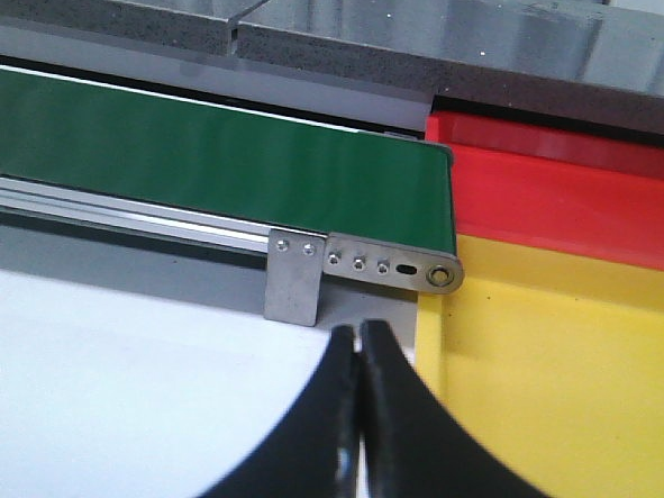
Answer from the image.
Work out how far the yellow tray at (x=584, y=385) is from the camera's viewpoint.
about 339 millimetres

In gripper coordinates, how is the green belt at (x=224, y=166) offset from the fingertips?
left: 92 millimetres, then down: 28 millimetres, then forward: 257 millimetres

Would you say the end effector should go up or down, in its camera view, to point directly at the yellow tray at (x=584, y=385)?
down

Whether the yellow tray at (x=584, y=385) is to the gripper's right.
yes

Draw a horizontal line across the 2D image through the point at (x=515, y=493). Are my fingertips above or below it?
above

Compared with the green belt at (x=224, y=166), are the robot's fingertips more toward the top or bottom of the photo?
bottom

